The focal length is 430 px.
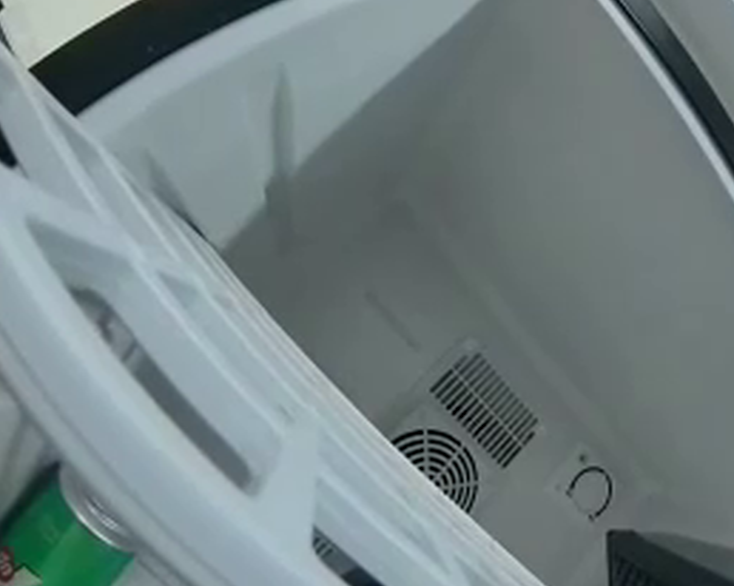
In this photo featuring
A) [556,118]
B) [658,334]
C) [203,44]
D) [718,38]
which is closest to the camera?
[203,44]

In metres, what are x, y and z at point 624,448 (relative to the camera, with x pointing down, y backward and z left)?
(0.130, -0.293, -0.205)

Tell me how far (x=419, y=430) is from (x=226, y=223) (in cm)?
18.9

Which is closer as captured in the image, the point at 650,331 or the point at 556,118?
the point at 556,118

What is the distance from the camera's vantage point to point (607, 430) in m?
0.30

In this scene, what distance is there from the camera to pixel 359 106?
155 mm

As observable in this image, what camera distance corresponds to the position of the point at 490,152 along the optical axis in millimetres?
204

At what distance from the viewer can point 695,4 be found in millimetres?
599

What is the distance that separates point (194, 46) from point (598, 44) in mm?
127

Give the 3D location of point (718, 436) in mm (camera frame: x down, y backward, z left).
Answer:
(87, -188, -203)

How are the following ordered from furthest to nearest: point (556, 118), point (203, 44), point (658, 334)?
point (658, 334)
point (556, 118)
point (203, 44)

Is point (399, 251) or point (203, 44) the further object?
point (399, 251)

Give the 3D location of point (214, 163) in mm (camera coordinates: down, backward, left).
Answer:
(-38, -129, 46)

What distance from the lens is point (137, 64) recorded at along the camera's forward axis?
90 millimetres

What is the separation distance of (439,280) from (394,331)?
0.164 ft

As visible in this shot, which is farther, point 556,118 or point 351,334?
point 351,334

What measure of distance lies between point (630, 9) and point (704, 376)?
0.596 ft

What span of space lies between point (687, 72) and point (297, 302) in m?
0.25

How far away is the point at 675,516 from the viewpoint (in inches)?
10.09

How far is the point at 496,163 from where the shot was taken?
0.21 m

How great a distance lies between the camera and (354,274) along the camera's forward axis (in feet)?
0.99

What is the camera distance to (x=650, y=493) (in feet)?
0.96

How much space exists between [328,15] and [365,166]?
0.12m
